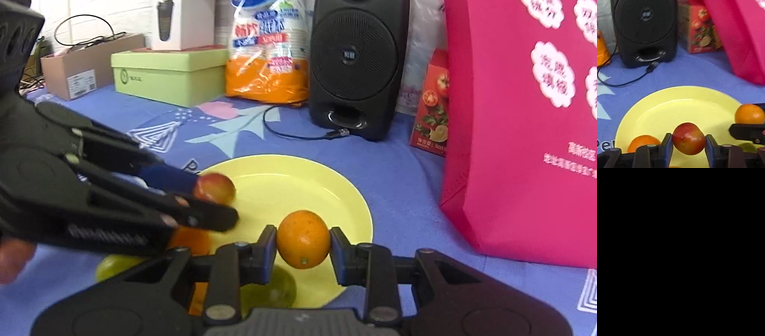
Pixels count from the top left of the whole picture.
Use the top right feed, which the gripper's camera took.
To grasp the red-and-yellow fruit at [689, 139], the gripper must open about 0.025 meters.
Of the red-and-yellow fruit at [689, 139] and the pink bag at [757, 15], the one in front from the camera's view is the red-and-yellow fruit.
